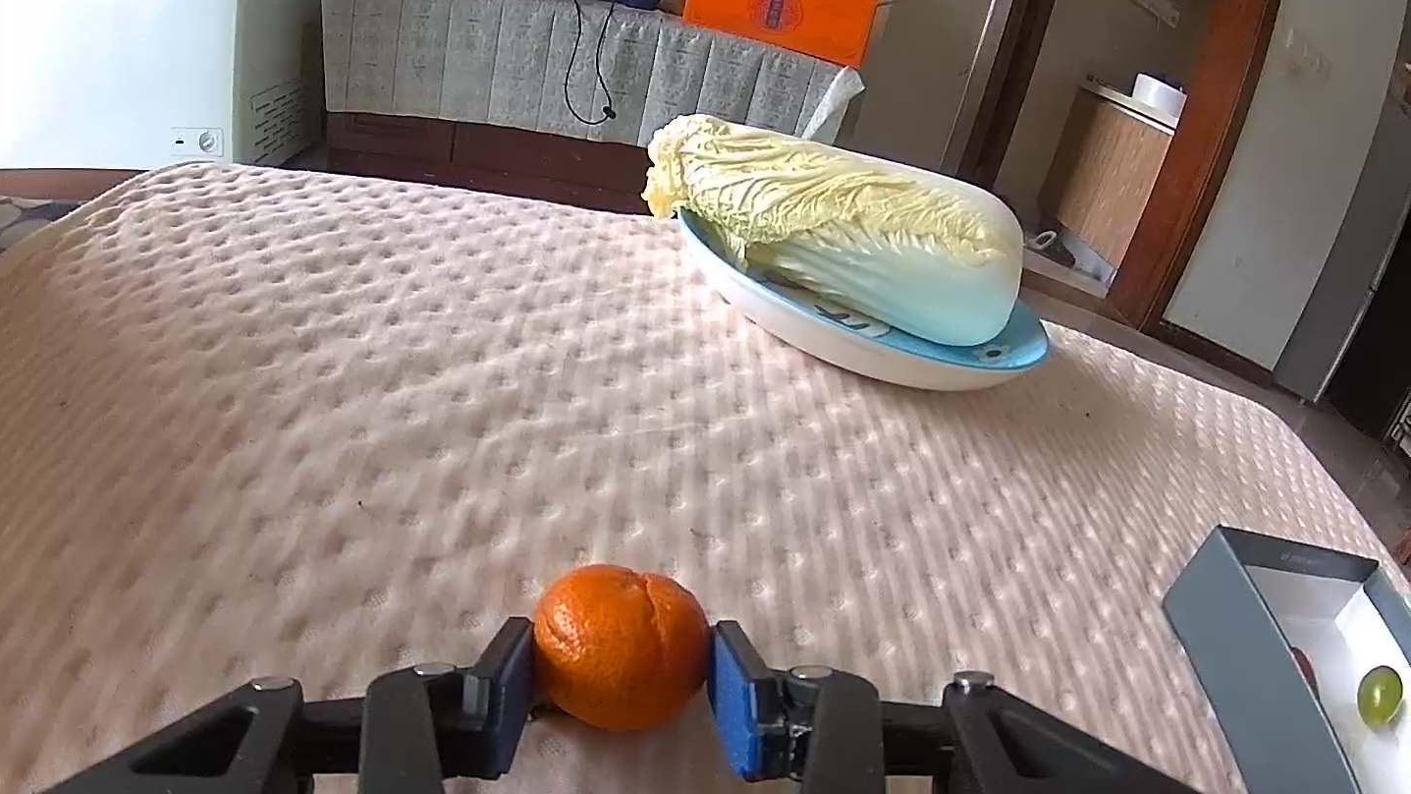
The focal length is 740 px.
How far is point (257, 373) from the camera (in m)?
0.231
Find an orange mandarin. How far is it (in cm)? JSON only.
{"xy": [621, 659], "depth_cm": 13.0}
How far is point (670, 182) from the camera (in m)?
0.341
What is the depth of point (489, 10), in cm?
133.9
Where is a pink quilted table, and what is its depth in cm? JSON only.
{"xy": [330, 399], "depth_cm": 22.9}
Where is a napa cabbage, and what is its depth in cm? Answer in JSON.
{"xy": [840, 224], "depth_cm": 31.3}
